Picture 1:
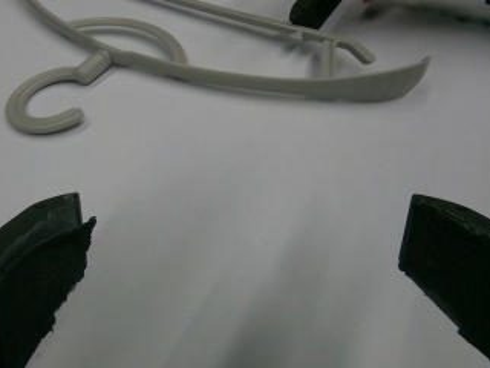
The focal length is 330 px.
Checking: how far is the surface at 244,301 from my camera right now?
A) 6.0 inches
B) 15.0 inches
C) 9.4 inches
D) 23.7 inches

A

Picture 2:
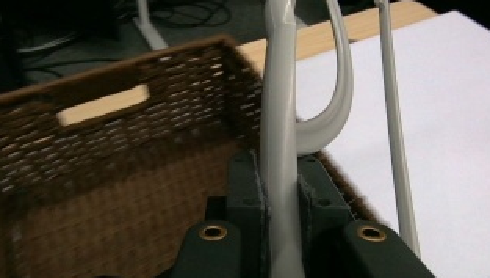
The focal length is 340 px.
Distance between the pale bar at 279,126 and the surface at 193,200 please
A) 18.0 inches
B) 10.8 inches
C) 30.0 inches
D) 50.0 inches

B

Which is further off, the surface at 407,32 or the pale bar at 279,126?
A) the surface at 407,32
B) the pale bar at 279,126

A

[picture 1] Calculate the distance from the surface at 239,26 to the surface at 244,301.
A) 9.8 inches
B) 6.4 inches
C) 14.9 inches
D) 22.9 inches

A

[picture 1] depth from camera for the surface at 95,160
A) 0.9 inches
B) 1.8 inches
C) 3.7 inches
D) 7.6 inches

D

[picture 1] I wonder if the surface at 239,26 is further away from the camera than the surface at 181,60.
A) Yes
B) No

A

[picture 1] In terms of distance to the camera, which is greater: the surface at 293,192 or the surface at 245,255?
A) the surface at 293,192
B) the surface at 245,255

A

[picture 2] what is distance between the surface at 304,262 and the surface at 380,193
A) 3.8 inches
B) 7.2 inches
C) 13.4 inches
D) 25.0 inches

C

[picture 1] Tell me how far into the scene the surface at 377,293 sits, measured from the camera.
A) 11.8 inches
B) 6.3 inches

B

